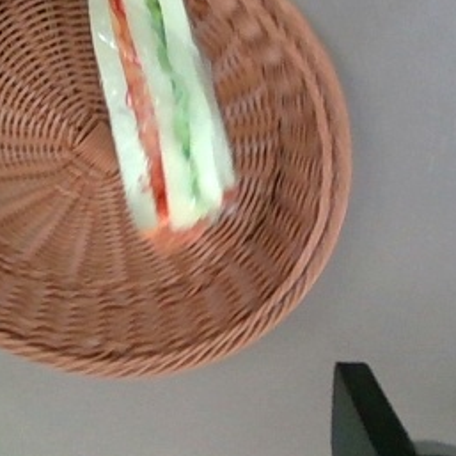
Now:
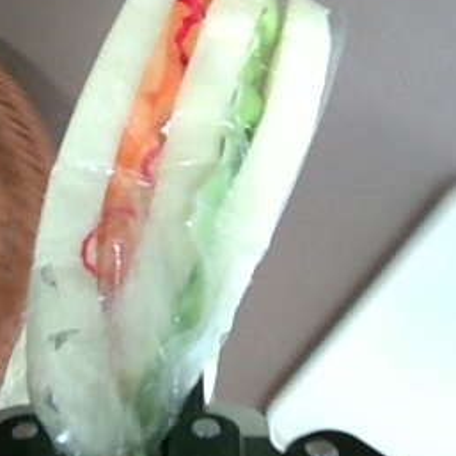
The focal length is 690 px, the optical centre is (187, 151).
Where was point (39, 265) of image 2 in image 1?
moved
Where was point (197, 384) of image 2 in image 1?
on the gripper
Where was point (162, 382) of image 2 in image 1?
moved
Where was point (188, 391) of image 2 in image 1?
on the gripper
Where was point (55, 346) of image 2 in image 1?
moved
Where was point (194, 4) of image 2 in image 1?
moved
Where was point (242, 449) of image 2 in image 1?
on the gripper
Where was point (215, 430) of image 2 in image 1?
on the gripper
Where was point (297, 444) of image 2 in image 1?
on the gripper
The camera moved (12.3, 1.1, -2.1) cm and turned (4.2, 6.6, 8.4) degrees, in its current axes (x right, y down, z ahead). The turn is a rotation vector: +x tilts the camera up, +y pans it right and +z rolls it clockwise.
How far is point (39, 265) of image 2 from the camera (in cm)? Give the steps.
In image 1: it moved, so can't triangulate
Depth ≈ 12.6 cm
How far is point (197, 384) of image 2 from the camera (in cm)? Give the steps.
In image 1: it moves with the camera, so can't triangulate
Depth ≈ 13.2 cm
